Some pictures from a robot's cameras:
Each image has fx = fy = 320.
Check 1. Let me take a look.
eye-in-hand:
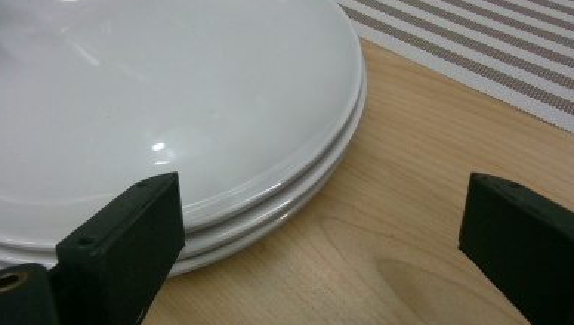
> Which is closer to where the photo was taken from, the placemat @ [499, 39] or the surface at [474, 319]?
surface at [474, 319]
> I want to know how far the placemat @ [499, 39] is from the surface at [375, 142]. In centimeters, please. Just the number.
13.5
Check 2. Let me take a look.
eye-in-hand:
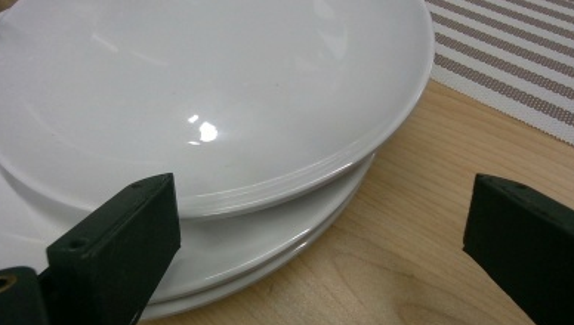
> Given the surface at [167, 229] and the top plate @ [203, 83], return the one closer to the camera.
surface at [167, 229]
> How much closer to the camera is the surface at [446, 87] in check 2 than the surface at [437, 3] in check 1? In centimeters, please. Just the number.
5.7
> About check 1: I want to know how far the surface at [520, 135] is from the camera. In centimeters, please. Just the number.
16.3
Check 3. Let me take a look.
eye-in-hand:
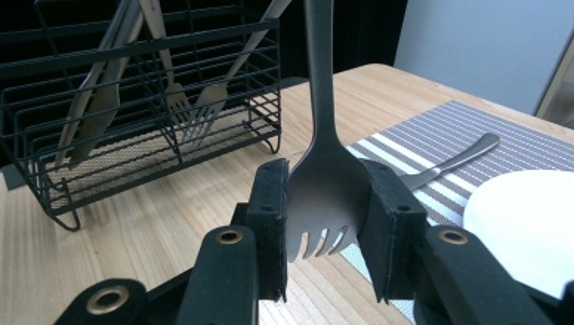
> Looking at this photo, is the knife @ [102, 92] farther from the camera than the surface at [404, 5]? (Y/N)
N
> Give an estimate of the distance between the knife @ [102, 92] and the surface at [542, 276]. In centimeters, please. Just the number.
31.9
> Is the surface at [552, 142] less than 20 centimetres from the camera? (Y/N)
N
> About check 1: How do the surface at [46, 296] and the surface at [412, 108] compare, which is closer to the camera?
surface at [46, 296]
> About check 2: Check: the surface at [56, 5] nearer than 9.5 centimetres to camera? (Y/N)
N
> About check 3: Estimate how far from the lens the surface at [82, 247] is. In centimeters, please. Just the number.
24.3
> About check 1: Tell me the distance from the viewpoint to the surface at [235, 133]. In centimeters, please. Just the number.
14.8
